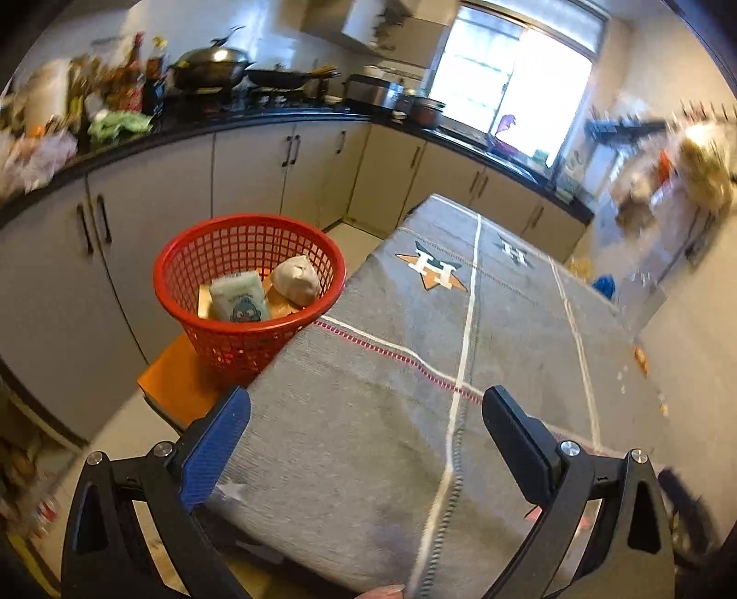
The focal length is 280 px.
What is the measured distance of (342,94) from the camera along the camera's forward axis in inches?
58.29

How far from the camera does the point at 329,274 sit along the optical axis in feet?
1.035

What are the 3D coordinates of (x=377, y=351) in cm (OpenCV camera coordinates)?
(0.9, 3.9, 23.7)

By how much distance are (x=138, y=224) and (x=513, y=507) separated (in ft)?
2.822

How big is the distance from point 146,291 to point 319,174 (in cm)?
97.1

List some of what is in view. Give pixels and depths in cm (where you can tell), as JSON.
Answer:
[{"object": "red mesh basket", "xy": [217, 258]}, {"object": "pale blue packet", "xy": [238, 299], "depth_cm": 25.8}, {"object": "crumpled white wad", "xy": [295, 278], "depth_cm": 29.7}]

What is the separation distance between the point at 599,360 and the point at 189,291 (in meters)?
0.618

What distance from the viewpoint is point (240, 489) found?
130 millimetres

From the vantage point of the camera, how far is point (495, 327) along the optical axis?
0.318m

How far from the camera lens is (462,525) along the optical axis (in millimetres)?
143

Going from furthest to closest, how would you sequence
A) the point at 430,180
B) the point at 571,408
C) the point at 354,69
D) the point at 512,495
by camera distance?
1. the point at 354,69
2. the point at 430,180
3. the point at 571,408
4. the point at 512,495

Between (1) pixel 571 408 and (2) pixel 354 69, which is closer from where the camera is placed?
(1) pixel 571 408

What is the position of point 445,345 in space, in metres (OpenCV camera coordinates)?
(0.078, 0.039, 0.270)

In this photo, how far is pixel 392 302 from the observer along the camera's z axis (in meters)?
0.289

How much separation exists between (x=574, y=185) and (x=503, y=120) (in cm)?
66.3

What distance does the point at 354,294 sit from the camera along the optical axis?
281 millimetres

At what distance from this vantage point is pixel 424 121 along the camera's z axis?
63.28 inches

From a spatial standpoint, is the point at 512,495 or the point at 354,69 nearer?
the point at 512,495
